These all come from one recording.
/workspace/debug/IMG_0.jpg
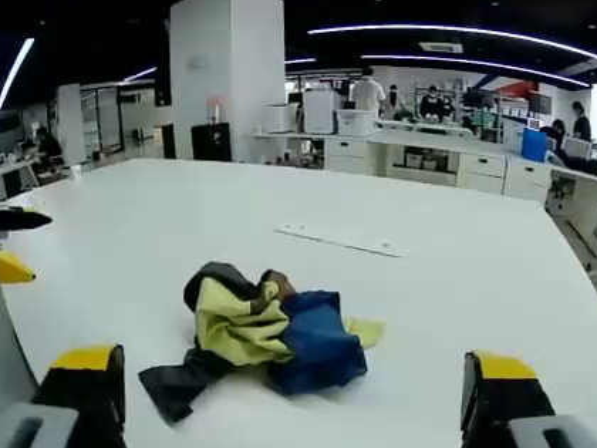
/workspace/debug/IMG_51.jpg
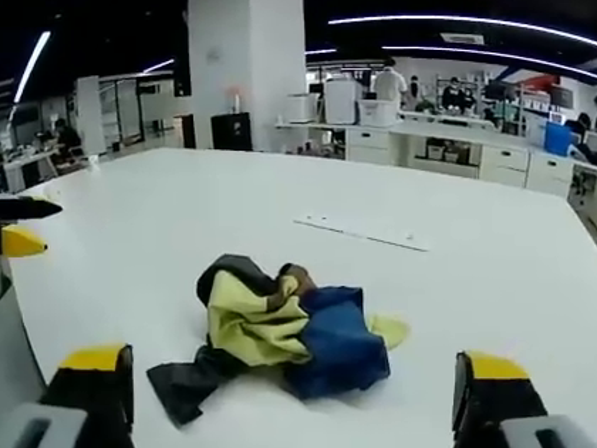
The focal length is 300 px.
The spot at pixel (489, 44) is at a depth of 435 centimeters.
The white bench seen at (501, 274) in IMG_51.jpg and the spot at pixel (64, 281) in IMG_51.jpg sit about 80 centimeters from each other.
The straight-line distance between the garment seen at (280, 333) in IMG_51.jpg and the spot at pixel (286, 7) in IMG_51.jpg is 356 centimeters.
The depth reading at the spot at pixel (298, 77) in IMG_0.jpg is 554 centimeters.
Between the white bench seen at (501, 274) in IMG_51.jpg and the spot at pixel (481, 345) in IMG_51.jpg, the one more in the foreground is the spot at pixel (481, 345) in IMG_51.jpg.
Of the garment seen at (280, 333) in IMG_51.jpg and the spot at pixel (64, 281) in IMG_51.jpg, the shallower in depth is the garment seen at (280, 333) in IMG_51.jpg.
